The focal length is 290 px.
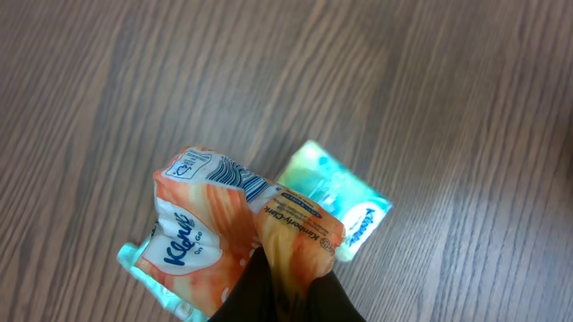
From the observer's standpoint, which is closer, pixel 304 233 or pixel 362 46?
pixel 304 233

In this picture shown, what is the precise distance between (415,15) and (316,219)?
0.216 meters

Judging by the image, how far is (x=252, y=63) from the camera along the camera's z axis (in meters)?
0.216

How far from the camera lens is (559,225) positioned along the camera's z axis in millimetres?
234

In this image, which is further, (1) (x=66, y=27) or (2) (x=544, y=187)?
(2) (x=544, y=187)

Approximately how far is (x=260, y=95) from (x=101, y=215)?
14.3cm

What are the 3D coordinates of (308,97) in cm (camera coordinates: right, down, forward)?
(1.5, -4.9, 21.9)

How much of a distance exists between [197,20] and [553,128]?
0.295m

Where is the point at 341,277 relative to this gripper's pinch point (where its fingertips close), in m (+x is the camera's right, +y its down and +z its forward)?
(0.041, 0.054, 0.123)

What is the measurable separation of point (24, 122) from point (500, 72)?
36.1 centimetres

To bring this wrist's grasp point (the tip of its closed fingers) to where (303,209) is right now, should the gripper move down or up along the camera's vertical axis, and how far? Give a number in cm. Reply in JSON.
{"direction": "up", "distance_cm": 2.0}

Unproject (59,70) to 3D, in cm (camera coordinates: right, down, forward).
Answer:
(-16.2, -6.5, 20.4)

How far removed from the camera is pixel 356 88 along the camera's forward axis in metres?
0.223

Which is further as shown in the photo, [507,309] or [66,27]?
[507,309]

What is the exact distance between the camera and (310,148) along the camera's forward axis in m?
0.190

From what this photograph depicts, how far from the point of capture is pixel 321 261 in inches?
2.95

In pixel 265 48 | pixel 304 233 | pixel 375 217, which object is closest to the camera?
pixel 304 233

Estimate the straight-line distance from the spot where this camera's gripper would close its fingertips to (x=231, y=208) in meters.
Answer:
0.025

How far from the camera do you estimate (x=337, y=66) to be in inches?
8.74

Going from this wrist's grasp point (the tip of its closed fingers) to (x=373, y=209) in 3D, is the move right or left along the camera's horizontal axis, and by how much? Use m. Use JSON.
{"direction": "right", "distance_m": 0.058}

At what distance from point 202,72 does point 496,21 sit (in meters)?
0.238

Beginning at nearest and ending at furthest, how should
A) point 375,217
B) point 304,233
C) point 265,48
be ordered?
1. point 304,233
2. point 375,217
3. point 265,48

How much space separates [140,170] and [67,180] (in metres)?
0.050

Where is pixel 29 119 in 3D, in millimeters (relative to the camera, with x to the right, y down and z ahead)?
(-181, -30, 202)

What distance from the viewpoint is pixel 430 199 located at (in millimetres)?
225

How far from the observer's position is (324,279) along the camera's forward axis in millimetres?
72

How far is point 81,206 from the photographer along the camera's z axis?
0.203 metres
